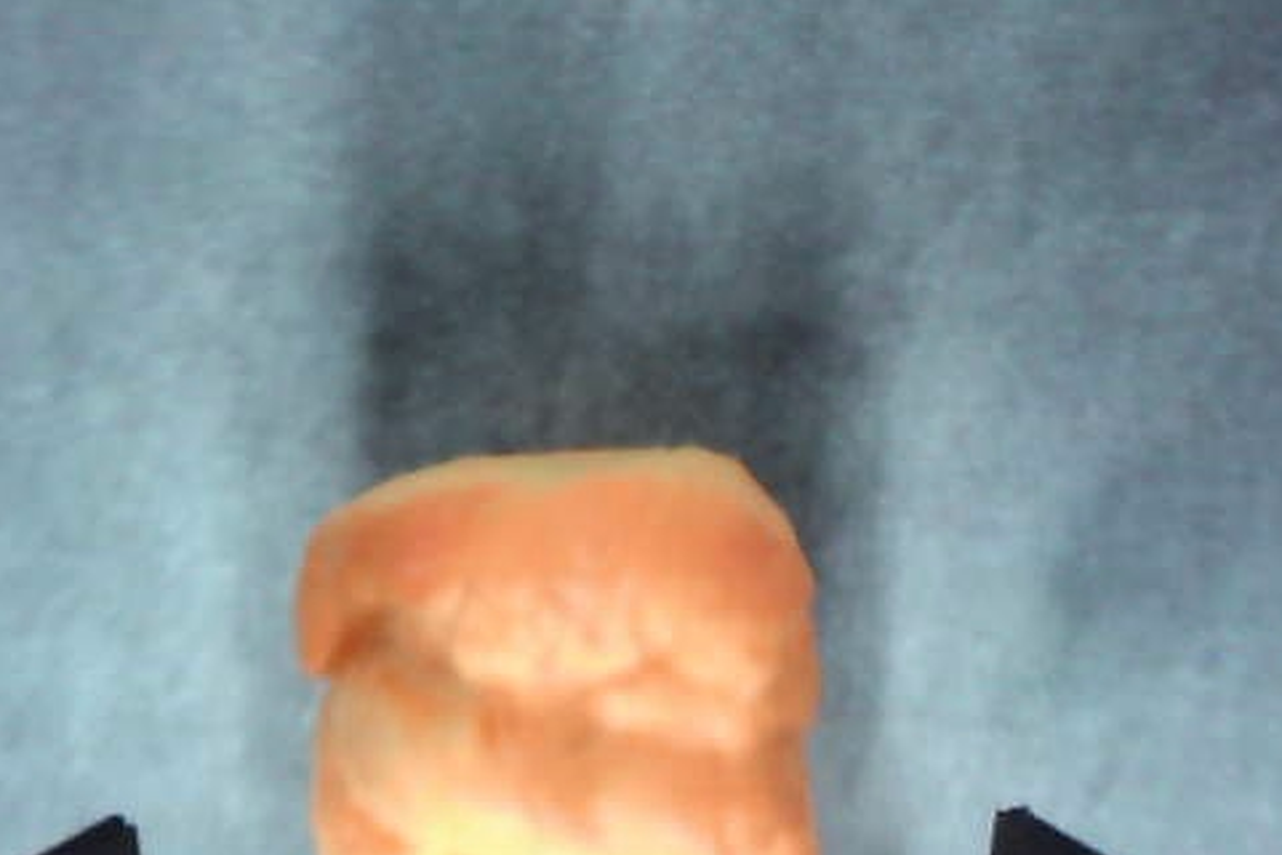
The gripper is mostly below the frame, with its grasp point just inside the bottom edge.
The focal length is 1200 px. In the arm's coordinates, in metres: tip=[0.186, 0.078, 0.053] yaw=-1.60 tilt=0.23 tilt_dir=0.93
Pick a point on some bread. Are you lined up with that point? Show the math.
Bread: pixel (563, 645)
Going straight down, the gripper lands at: (574, 852)
Error right in the image ≈ 0.000 m
Error up in the image ≈ 0.024 m
Image right, in the arm's axes = (cos(yaw), sin(yaw)) = (cos(-1.60), sin(-1.60)) = (-0.029, -1.000)
Image up, in the arm's axes = (-sin(yaw), cos(yaw)) = (1.000, -0.029)
Move = error right × image right + error up × image up = 0.000 × (-0.029, -1.000) + 0.024 × (1.000, -0.029) = (0.024, -0.001) m
New position = tip + move = (0.186, 0.078) + (0.024, -0.001) = (0.210, 0.077) m
Distance to move = √(0.024² + (-0.001)²) = 0.024 m
Lined up (within 0.02 m)? 0.024 ≥ 0.02, so no
